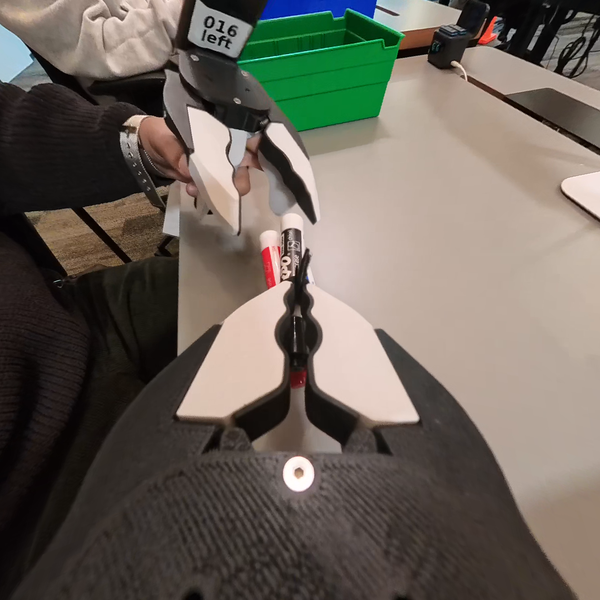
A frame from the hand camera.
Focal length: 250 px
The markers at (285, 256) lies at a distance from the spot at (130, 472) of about 14 centimetres.
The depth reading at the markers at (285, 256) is 17 centimetres.
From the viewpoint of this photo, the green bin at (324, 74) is 37 centimetres away.
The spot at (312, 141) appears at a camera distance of 41 centimetres.
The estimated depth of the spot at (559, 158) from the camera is 35 centimetres.
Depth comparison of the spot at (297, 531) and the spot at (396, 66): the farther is the spot at (396, 66).
